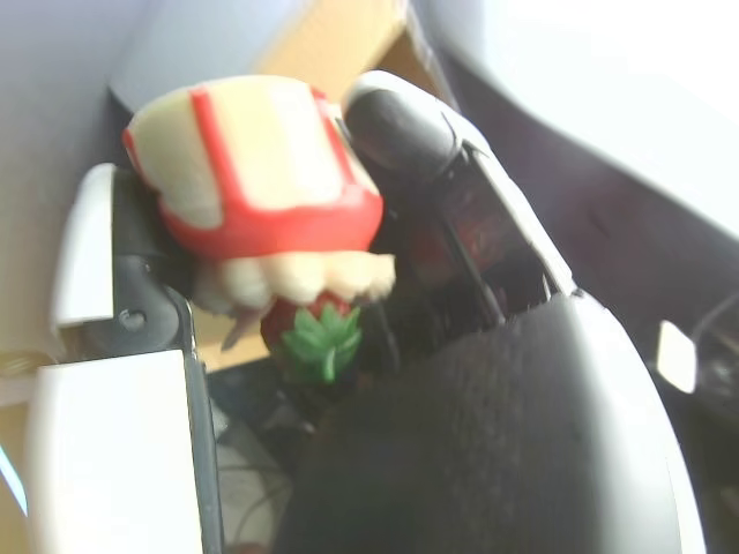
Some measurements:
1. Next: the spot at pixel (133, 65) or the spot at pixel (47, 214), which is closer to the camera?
the spot at pixel (133, 65)
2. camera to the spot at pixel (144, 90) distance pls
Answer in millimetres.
240 mm
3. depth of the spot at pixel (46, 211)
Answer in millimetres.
284 mm
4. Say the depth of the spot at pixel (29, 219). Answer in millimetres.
279 mm
